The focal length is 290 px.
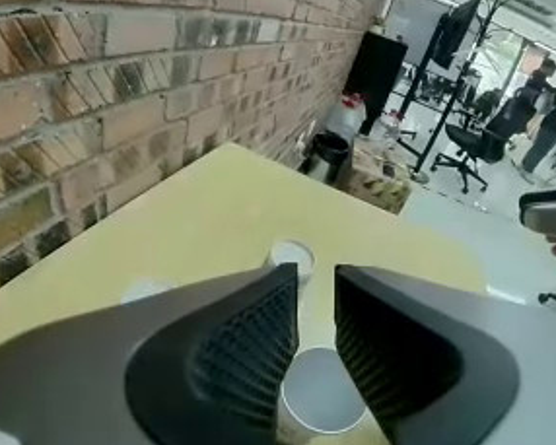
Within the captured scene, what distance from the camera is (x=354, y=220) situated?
0.565m

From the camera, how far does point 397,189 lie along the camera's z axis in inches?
66.23

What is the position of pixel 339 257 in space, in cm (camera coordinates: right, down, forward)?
(9.8, 5.9, 48.5)

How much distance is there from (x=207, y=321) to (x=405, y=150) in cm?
306.0

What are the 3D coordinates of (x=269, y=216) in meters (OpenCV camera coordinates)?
(-0.015, -0.009, 0.516)

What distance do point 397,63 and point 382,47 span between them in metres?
0.197

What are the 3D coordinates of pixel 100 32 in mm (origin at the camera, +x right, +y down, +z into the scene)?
(-191, -179, 236)

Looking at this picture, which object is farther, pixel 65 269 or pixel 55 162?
pixel 65 269

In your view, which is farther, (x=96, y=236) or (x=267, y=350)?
(x=96, y=236)

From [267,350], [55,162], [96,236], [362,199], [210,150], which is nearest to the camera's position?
[267,350]

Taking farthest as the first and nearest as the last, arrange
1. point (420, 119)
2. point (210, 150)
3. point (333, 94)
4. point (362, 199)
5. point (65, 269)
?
point (420, 119) > point (333, 94) > point (362, 199) > point (210, 150) > point (65, 269)

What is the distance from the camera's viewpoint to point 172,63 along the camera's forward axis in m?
0.362

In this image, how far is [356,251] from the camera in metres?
0.504

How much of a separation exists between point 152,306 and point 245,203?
17.37 inches

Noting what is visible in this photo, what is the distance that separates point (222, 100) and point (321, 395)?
51.8 centimetres

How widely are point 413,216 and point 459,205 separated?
666 millimetres

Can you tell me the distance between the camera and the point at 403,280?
0.098 metres

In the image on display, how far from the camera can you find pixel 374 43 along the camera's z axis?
2.110 metres

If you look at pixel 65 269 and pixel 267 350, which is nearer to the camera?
pixel 267 350

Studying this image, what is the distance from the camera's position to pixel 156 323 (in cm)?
8.0

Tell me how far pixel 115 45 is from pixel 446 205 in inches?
99.69

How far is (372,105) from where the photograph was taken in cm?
234.5

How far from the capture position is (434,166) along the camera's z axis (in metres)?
2.698
